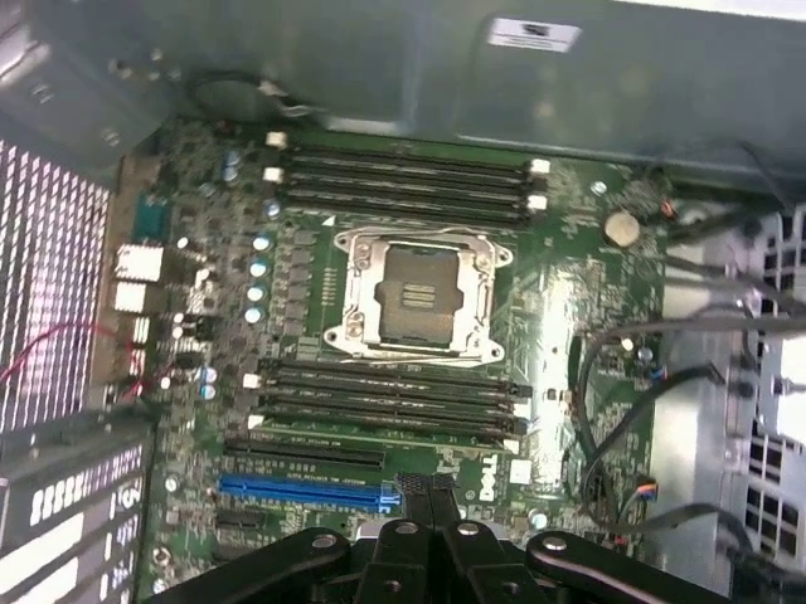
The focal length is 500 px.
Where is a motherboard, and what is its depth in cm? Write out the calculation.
Position in the image: (357, 308)
Opposite edges: (133, 360), (648, 318)
Span in the image = sqrt((648 - 133)^2 + (360 - 318)^2) = 517 px
Actual span ≈ 29.3 cm
Distance from the camera = focal length * actual span / span in the image = 500 * 29.3 / 517 = 28.3 cm
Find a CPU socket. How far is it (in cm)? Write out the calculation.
Position in the image: (418, 290)
Opposite edges: (345, 289), (491, 300)
Span in the image = sqrt((491 - 345)^2 + (300 - 289)^2) = 146 px
Actual span ≈ 8.4 cm
Distance from the camera = focal length * actual span / span in the image = 500 * 8.4 / 146 = 28.8 cm
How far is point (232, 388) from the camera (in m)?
0.284
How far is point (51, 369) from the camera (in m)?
0.220
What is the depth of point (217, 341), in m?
0.286
